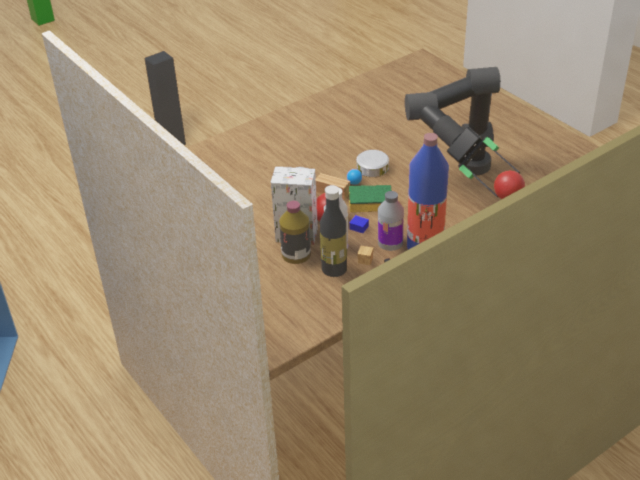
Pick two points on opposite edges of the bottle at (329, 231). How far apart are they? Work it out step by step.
Physical span ≈ 5.8 cm
Opposite edges: (320, 231), (346, 231)
Span in the image = 346 - 320 = 26 px
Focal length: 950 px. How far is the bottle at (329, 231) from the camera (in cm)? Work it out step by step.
Distance = focal length * physical span / span in the image = 950 * 5.8 / 26 = 211.9 cm
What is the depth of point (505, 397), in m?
2.065
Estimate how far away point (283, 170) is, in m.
2.228
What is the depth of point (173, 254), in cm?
209.3
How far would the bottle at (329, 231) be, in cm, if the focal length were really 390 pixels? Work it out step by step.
Distance = focal length * physical span / span in the image = 390 * 5.8 / 26 = 87.0 cm
